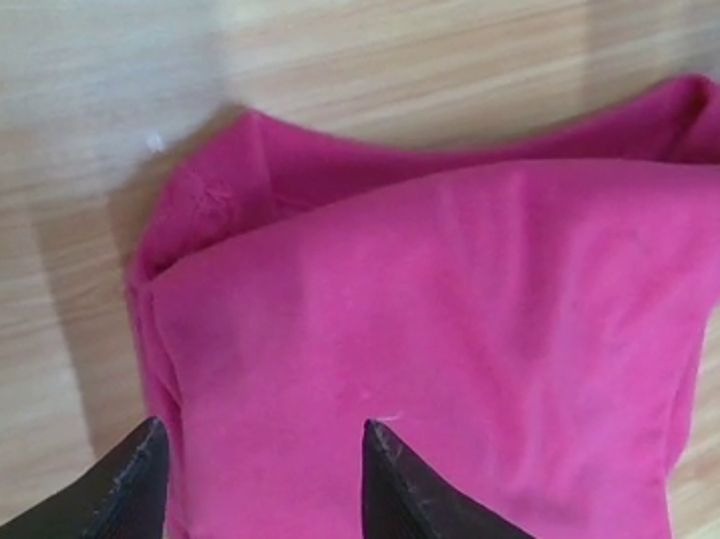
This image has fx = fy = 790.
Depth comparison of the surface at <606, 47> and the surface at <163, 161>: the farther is the surface at <606, 47>.
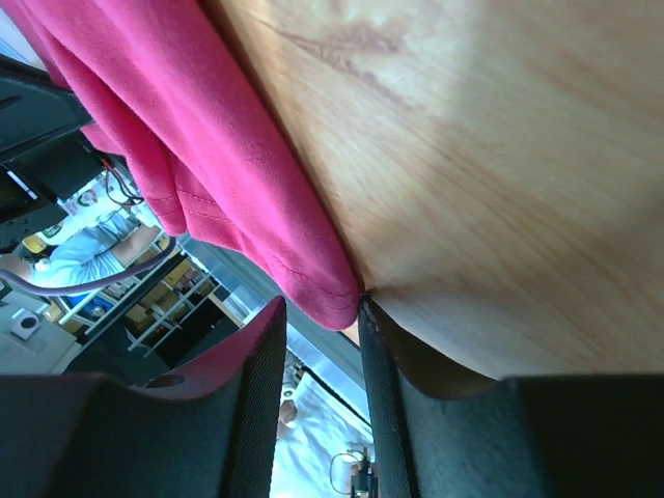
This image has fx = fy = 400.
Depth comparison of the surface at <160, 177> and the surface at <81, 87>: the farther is the surface at <160, 177>.
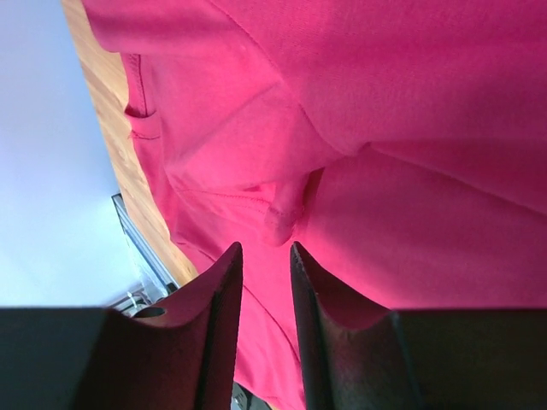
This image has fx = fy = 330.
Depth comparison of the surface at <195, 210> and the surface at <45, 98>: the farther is the surface at <45, 98>.
